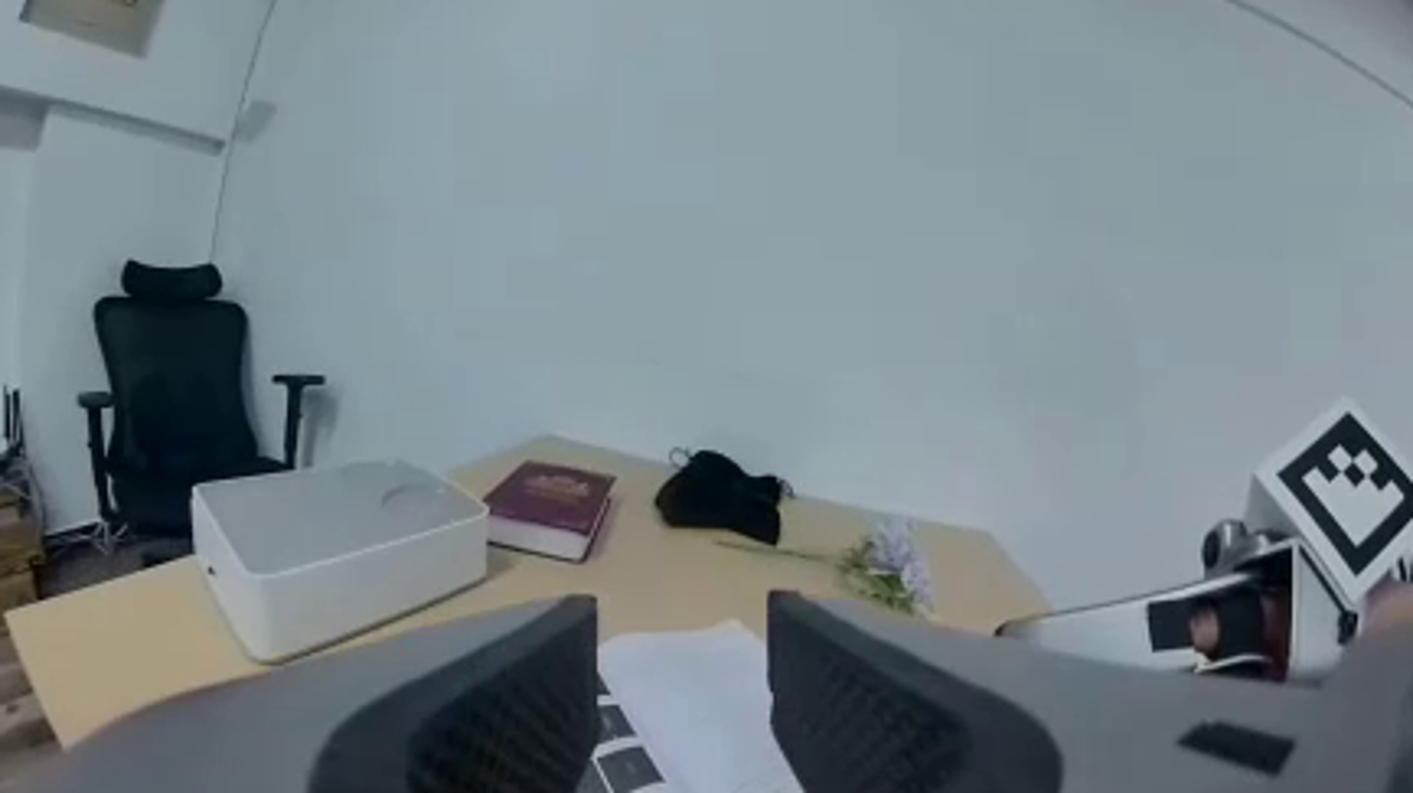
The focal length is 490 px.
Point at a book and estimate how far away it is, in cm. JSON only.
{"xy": [543, 507], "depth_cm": 63.0}
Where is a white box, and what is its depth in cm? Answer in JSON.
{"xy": [311, 559], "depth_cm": 33.0}
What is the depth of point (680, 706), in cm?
34.7
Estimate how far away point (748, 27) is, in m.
0.97
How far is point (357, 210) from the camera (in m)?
1.28
